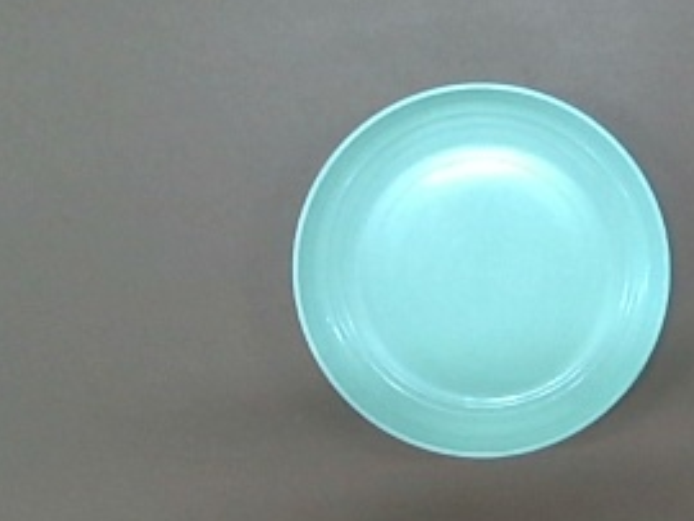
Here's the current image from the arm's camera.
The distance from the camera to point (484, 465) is 0.554 meters.
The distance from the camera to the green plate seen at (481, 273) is 0.538 meters.
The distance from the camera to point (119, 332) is 0.581 meters.
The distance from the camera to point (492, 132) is 0.527 meters.
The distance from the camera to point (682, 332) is 0.529 meters.
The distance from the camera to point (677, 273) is 0.526 meters.
